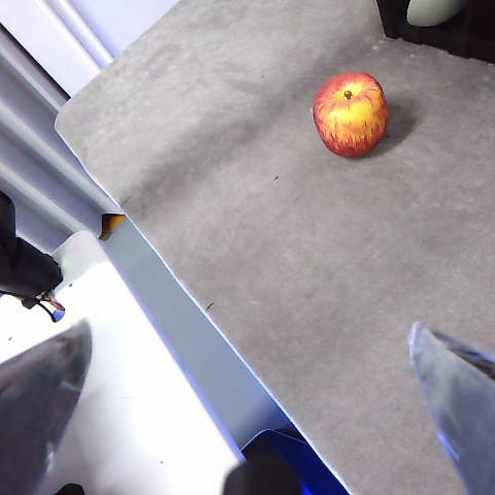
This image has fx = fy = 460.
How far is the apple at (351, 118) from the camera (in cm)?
42.2
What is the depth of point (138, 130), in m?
0.667
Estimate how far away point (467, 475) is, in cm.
10.7
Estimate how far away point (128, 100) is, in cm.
72.1
